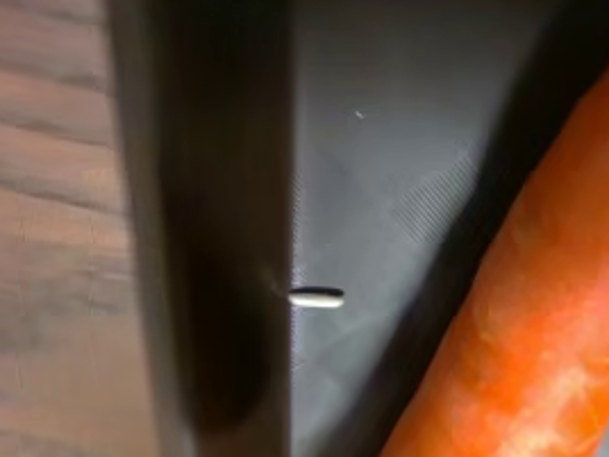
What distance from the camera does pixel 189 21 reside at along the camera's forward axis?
0.085m

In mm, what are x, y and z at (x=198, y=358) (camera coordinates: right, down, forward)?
(-14, 19, 109)

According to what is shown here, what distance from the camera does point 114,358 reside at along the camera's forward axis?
0.114 m

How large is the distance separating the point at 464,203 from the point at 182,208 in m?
0.035

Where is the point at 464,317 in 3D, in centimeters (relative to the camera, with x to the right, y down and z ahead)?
(1.8, 1.0, 8.2)

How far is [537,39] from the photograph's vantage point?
79 mm

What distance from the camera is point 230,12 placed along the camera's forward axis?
0.084 m

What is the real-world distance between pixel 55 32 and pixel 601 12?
0.060 meters

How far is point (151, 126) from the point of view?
0.092 meters

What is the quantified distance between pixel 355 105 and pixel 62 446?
0.077m

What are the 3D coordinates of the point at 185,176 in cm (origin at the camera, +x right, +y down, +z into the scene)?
(-1.4, -0.6, 9.4)

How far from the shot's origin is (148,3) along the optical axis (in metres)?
0.084

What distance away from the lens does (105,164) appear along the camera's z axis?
0.098 meters

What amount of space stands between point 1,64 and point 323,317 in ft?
0.158

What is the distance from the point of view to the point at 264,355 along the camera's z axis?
0.107m

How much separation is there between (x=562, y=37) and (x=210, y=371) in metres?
0.066

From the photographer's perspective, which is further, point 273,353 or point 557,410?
point 273,353

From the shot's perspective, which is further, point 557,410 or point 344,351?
point 344,351

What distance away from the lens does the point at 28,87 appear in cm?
9.4

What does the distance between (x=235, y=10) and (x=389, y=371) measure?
2.09 inches

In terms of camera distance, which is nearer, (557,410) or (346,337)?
(557,410)
